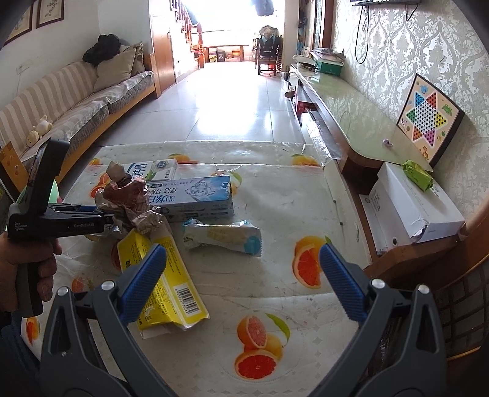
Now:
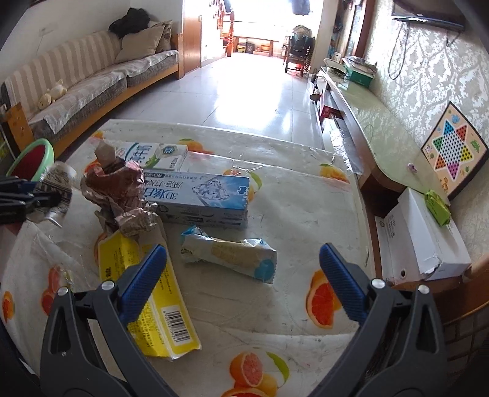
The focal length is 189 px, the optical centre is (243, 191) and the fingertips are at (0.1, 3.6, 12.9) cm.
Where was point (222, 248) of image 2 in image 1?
[214, 231]
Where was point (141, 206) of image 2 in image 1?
[149, 209]
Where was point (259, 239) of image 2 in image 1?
[244, 221]
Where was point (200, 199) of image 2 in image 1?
[193, 197]
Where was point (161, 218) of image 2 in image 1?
[165, 217]
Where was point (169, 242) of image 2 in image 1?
[174, 235]
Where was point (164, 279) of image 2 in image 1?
[173, 264]
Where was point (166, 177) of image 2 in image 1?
[163, 186]
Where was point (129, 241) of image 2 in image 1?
[142, 237]
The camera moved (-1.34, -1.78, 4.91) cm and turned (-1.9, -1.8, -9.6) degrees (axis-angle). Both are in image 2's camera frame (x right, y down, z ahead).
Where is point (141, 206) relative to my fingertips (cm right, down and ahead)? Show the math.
Match in image 1: (149, 209)
Lens distortion: too large to triangulate
Depth: about 14.9 cm
Right of the camera: about -9.1 cm
Down from the camera: about 1.4 cm
From the fingertips = (right, down, depth) - fingertips = (-9.1, 1.4, 14.9) - (0.1, 3.6, 12.9) = (-9.2, -2.2, 2.0) cm
If I closed now, would that point be between the fingertips? no
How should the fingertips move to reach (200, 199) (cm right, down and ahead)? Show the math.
Match in image 1: (193, 197)
Lens distortion: small
Without the rotation = (193, 197) rotated by (1.9, 1.8, 9.6) degrees = (199, 183)
Shift in y = 183 - 199 = -16 px
Pixels from centre = 183 - 191 = -8 px
Depth = (focal length * move down - pixels from centre * move ahead) / shift = (189 * (-1.78) - (-8) * 4.91) / (-16) = (-336.42 - (-39.28)) / (-16) = -297.14 / (-16) = 18.6 cm
Right of the camera = (x - centre x) * depth / focal length = (200 - 243) * 18.6 / 189 = -4.2 cm
Down from the camera = (y - centre y) * depth / focal length = (199 - 191) * 18.6 / 189 = 0.8 cm
From the fingertips = (right, down, depth) - fingertips = (-4.2, 0.8, 18.6) - (0.1, 3.6, 12.9) = (-4.3, -2.8, 5.7) cm
If I closed now, would that point be between the fingertips? no
